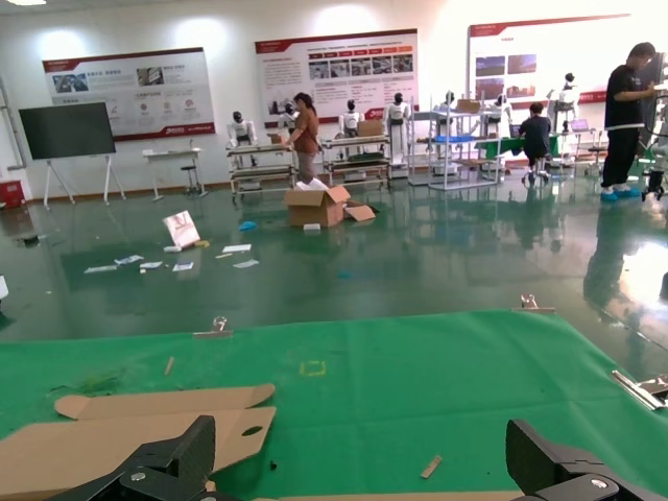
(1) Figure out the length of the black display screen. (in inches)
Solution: 51.9 inches
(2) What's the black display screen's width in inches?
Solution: 32.3 inches
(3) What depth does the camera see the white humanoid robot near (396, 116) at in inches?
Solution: 270.0 inches
